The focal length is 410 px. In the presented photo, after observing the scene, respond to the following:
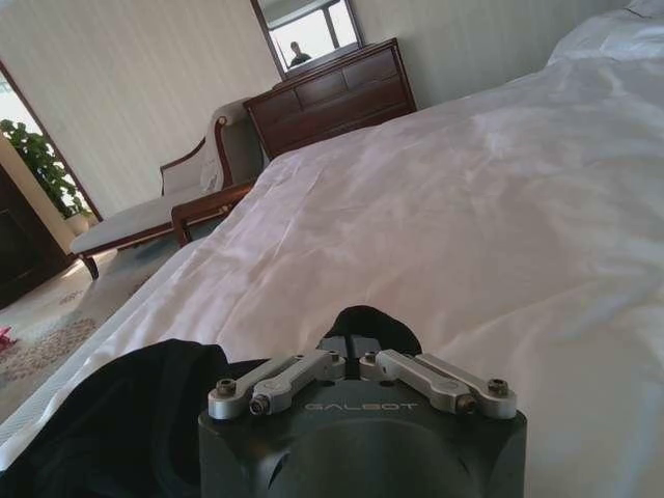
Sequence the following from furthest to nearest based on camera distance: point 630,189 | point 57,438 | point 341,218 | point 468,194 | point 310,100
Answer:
point 310,100 > point 341,218 > point 468,194 > point 630,189 > point 57,438

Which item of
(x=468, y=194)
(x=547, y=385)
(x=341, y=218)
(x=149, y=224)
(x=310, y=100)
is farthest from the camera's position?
(x=149, y=224)

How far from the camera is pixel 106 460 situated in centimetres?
23.5

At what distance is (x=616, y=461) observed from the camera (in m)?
0.230

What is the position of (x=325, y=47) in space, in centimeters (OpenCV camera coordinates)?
(-1.2, -155.8, 308.5)

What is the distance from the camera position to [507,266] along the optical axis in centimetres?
42.4

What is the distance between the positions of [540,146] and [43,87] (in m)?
4.245

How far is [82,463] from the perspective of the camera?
229 millimetres

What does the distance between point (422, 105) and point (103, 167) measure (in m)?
2.949

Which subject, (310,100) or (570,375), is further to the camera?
(310,100)

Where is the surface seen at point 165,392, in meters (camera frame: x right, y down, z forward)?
(-0.108, 0.095, 0.271)

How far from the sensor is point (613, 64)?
3.036 feet

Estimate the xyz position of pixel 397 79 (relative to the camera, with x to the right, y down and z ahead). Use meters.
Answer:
(0.475, -1.151, 2.708)

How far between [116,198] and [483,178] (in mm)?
4040

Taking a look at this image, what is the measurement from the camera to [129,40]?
3273 mm

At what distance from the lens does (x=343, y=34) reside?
9.921 feet

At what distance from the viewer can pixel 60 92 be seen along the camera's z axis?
11.606 feet

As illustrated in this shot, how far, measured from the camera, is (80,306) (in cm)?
298.3

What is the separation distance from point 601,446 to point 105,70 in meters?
4.104

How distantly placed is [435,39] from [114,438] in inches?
130.92

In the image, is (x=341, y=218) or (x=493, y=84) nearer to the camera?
(x=341, y=218)

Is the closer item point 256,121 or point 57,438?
point 57,438

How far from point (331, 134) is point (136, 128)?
1.865 metres
